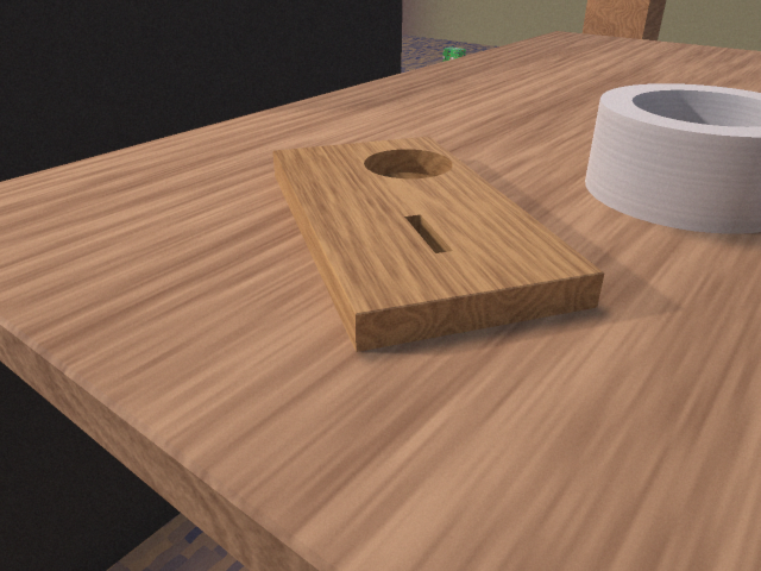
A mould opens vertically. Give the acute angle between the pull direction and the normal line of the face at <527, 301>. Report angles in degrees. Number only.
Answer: 90
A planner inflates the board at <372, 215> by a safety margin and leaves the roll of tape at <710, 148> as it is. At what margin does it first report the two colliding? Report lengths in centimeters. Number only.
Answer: 6.5
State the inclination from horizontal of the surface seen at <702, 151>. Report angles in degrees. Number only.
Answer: 90
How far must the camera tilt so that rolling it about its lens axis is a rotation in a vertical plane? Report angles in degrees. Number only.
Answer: 31
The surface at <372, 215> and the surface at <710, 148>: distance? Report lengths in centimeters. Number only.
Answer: 15.9
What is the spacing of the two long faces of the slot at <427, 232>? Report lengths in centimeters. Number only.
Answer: 0.8
